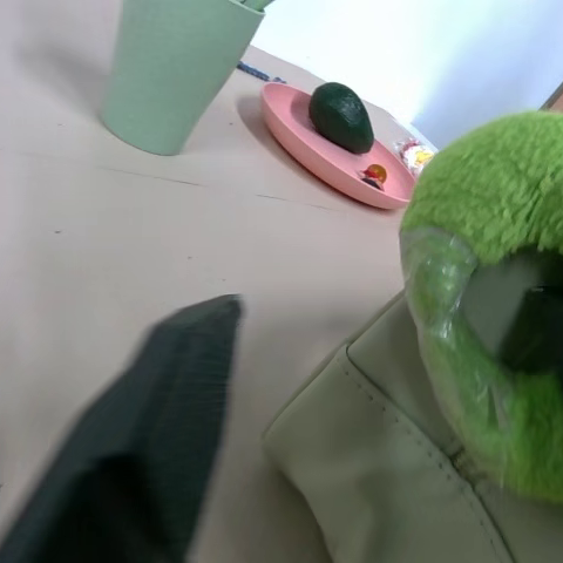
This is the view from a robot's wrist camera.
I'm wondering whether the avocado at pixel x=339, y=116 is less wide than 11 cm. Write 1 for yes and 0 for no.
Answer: 1
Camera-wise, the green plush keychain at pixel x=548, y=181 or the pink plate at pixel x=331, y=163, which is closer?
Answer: The green plush keychain, it seems.
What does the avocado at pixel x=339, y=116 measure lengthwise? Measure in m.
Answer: 0.074 m end to end.
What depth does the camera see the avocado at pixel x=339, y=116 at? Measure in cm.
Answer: That's 46.1 cm.
